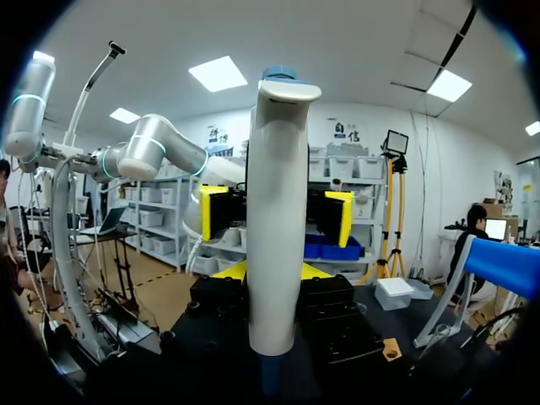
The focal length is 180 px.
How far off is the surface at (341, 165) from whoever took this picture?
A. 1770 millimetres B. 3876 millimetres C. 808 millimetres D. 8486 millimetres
A

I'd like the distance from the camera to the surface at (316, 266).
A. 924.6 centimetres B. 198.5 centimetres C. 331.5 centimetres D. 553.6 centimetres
B

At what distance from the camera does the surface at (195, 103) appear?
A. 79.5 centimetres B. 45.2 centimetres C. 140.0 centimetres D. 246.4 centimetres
D

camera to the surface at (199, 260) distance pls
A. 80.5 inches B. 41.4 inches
A

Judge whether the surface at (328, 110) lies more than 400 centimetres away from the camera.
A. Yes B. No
B

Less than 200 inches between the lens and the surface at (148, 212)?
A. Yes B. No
A

